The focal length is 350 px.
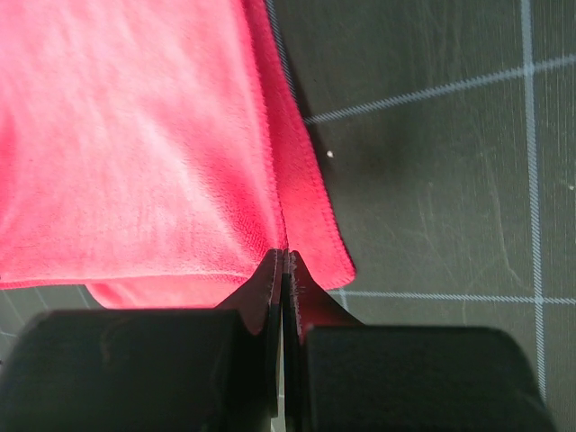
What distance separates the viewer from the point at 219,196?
20.4 centimetres

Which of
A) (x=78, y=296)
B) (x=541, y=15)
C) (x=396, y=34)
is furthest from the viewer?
(x=78, y=296)

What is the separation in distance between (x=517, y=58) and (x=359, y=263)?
0.13 meters

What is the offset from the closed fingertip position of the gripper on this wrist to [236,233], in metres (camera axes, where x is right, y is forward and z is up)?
(-0.027, 0.052, 0.008)

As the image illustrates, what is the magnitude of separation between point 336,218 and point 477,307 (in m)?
0.09

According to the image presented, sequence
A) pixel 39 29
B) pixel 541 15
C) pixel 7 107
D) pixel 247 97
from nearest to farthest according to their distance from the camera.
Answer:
1. pixel 541 15
2. pixel 247 97
3. pixel 39 29
4. pixel 7 107

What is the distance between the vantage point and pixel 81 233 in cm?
27.0

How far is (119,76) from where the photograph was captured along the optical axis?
0.22 metres

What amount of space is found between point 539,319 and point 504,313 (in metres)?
0.01

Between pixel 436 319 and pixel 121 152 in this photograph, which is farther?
pixel 121 152

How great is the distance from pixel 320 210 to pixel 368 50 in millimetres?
85

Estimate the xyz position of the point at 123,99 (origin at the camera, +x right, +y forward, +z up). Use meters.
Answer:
(-0.106, 0.224, 0.074)

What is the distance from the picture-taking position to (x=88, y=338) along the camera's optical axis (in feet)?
0.11

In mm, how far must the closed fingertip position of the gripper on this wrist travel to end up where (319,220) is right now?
60

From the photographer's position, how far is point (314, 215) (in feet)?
0.67

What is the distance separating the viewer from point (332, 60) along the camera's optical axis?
0.561ft

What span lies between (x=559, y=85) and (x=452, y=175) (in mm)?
53

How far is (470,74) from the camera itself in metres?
0.15

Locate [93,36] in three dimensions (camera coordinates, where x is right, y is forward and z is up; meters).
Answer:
(-0.123, 0.219, 0.112)

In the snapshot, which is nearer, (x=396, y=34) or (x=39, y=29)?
(x=396, y=34)

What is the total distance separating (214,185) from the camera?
8.03 inches

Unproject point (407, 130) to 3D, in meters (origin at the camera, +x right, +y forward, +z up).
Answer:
(0.057, 0.168, 0.041)

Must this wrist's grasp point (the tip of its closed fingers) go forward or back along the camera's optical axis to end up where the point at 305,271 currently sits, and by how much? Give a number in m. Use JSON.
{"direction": "back", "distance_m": 0.034}

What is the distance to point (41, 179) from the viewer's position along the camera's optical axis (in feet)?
0.93

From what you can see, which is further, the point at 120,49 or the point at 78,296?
the point at 78,296

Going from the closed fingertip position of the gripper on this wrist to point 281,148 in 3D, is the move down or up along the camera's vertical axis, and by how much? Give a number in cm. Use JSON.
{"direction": "up", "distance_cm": 5.4}

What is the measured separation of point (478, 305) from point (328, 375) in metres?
0.19
